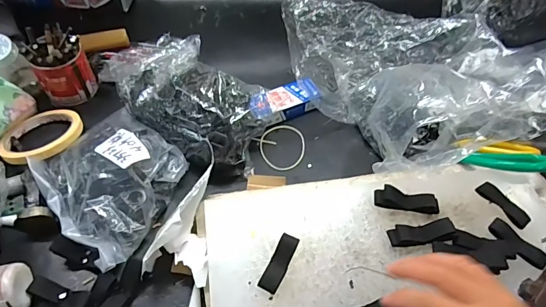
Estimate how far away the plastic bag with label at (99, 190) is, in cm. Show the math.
Edges: (61, 234), (187, 162)
True span ~ 15.8 cm
Span in the image = sqrt((187 - 61)**2 + (234 - 162)**2) = 145 px
Focal length ~ 380 px
Depth = focal length * true span / span in the image = 380 * 15.8 / 145 = 41.4 cm
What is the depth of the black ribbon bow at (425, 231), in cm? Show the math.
Edges: (388, 237), (455, 228)
True span ~ 6.6 cm
Span in the image = sqrt((455 - 388)**2 + (237 - 228)**2) = 68 px
Depth = focal length * true span / span in the image = 380 * 6.6 / 68 = 36.9 cm
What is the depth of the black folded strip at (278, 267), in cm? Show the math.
Edges: (293, 236), (265, 291)
True span ~ 5.6 cm
Span in the image = sqrt((293 - 265)**2 + (291 - 236)**2) = 62 px
Depth = focal length * true span / span in the image = 380 * 5.6 / 62 = 34.3 cm
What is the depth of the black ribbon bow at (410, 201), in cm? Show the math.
Edges: (374, 194), (438, 204)
True span ~ 6.7 cm
Span in the image = sqrt((438 - 374)**2 + (204 - 194)**2) = 65 px
Depth = focal length * true span / span in the image = 380 * 6.7 / 65 = 39.2 cm
